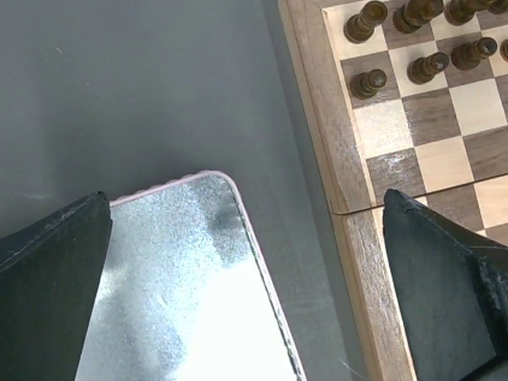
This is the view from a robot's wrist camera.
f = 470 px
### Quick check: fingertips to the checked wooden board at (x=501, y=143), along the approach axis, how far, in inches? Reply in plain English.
Along where the gripper points, the separation between its tips and the checked wooden board at (x=501, y=143) is 4.0 inches.

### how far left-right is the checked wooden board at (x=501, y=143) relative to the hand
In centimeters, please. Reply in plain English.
The lateral offset of the checked wooden board at (x=501, y=143) from the gripper fingertips is 15.4 centimeters right.

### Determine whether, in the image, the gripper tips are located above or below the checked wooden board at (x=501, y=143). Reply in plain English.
The gripper tips appear below the checked wooden board at (x=501, y=143) in the image.

